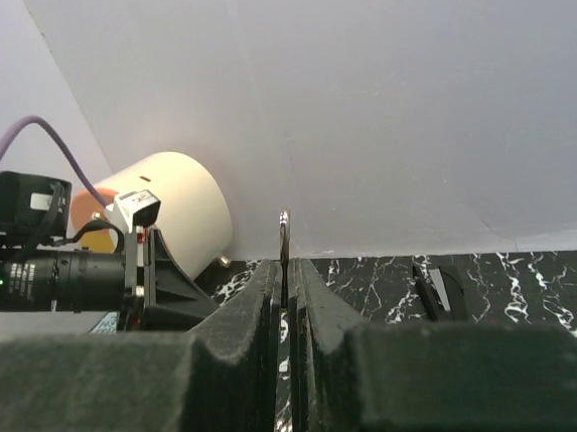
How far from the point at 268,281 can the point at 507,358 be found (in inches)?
3.47

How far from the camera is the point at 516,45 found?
50.4cm

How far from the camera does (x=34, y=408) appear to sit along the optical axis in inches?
1.19

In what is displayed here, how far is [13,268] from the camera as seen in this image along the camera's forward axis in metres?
0.31

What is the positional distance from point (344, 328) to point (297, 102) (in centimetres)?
60.6

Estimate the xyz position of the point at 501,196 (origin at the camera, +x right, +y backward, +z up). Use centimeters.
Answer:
(33.0, -60.3, 3.0)

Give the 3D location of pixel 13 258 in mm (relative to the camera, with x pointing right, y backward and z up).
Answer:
(-217, -313, -33)

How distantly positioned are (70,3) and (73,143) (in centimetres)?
25.0

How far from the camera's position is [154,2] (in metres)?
0.65

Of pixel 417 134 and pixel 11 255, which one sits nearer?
pixel 11 255

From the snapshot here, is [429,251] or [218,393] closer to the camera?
[218,393]

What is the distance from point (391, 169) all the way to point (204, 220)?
332 mm

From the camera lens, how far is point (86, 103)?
0.79 metres

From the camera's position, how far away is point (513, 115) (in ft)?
1.79

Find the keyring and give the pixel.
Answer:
(283,234)

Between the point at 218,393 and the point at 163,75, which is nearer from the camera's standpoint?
the point at 218,393

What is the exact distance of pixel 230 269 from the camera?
2.643 ft

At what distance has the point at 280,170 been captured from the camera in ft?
2.36
